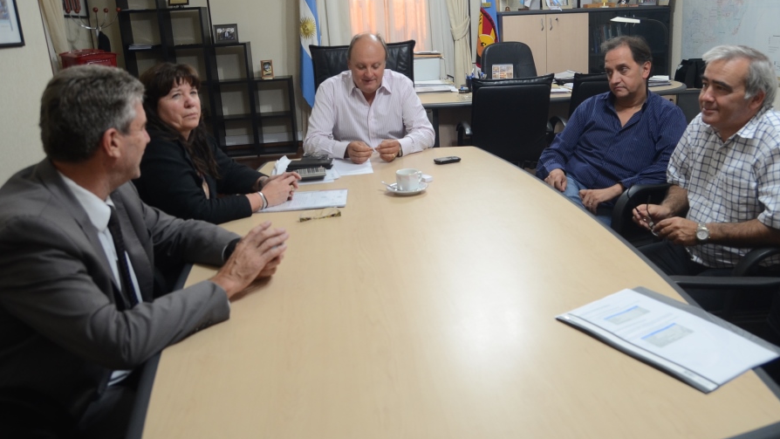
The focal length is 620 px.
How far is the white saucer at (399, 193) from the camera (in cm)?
207.9
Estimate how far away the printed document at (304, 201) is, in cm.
199.4
